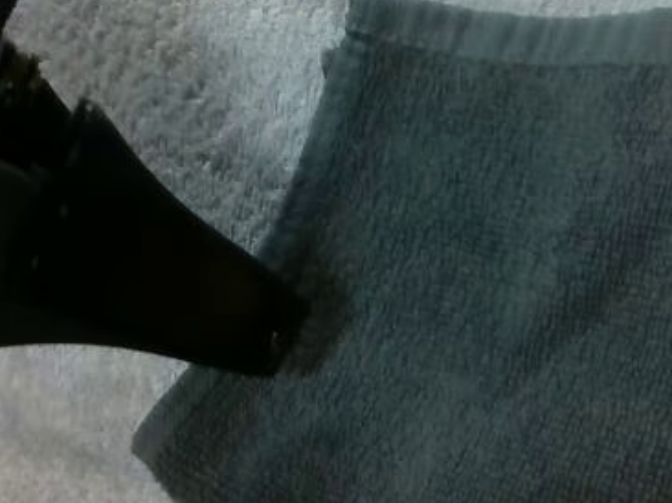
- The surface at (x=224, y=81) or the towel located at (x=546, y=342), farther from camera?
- the surface at (x=224, y=81)
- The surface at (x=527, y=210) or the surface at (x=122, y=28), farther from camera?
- the surface at (x=122, y=28)
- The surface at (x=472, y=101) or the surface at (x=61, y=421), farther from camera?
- the surface at (x=61, y=421)
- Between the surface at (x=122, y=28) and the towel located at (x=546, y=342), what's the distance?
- 19.2 cm
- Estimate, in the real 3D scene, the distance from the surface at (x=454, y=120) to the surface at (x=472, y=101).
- 0.7 cm
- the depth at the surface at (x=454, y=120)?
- 30.2 cm
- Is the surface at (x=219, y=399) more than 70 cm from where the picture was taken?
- no
